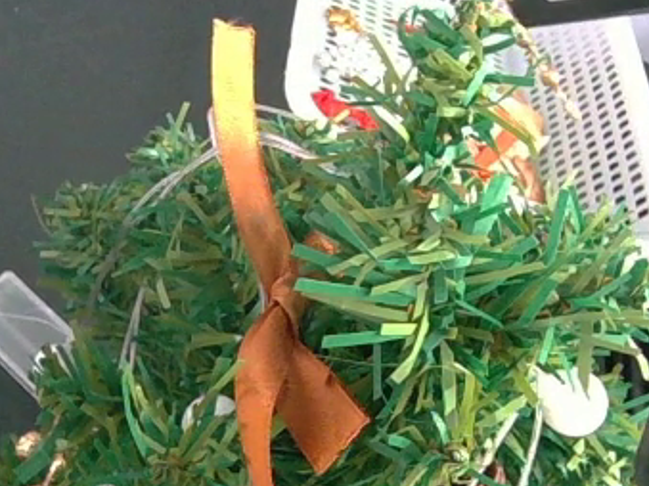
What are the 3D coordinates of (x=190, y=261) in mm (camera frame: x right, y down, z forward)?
(-33, 4, 182)

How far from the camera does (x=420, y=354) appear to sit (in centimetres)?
13.7

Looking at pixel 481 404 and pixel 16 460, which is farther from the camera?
pixel 16 460

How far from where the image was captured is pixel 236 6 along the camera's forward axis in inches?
22.89

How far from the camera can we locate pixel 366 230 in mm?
127

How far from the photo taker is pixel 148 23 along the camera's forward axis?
531mm

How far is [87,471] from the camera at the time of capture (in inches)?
7.02

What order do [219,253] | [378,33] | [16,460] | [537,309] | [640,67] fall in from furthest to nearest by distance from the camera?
[378,33], [640,67], [16,460], [219,253], [537,309]

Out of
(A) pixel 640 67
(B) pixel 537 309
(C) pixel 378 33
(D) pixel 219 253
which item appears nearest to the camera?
(B) pixel 537 309

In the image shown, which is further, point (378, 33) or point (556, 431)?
point (378, 33)

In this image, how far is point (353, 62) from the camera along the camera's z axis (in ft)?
1.901

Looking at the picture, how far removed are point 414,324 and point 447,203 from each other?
0.023 meters

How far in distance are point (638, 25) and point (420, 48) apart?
0.732 m

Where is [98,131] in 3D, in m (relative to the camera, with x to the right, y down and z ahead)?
(-0.142, -0.070, 0.463)

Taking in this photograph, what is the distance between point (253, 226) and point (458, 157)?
0.055 metres

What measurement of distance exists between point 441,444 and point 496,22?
0.072 metres

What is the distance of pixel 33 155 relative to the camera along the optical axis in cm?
43.3

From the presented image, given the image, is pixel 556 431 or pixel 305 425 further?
pixel 556 431

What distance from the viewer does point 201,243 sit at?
18.3 centimetres

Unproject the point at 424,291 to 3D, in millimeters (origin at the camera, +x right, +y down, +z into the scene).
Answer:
(17, 8, 133)

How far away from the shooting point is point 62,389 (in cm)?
18.4

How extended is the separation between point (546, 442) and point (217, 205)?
0.323 ft

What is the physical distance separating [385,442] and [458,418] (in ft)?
0.046
